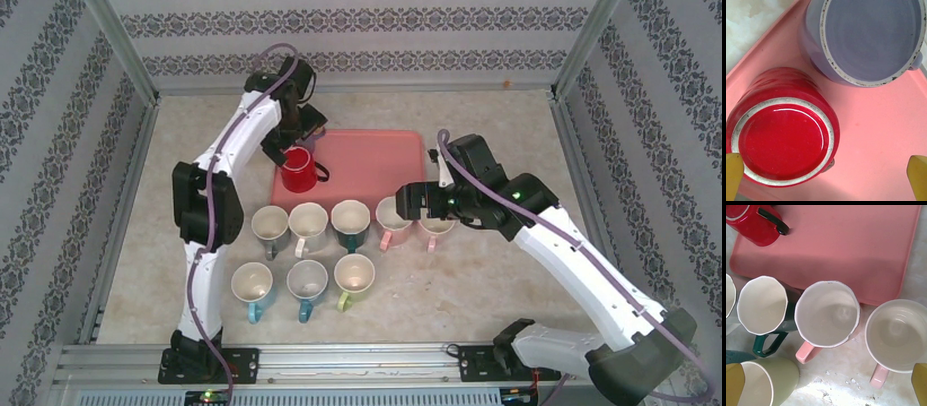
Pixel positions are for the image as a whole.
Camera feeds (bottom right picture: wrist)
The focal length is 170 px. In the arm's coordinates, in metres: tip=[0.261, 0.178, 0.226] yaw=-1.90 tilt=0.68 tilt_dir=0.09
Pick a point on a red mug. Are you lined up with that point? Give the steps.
Red mug: at (753, 220)
Going straight down, the gripper lands at: (866, 346)
Error right in the picture ~ -0.192 m
Error up in the picture ~ 0.237 m
Picture right, in the arm's axes = (cos(yaw), sin(yaw)) = (cos(-1.90), sin(-1.90)) = (-0.323, -0.946)
Picture up, in the arm's axes = (-sin(yaw), cos(yaw)) = (0.946, -0.323)
Move = error right * picture right + error up * picture up = -0.192 * (-0.323, -0.946) + 0.237 * (0.946, -0.323) = (0.286, 0.105) m
Target = tip + move = (0.261, 0.178) + (0.286, 0.105) = (0.547, 0.283) m
Length of the move = sqrt(0.286**2 + 0.105**2) = 0.305 m
Lined up (within 0.02 m)? 0.305 >= 0.02, so no
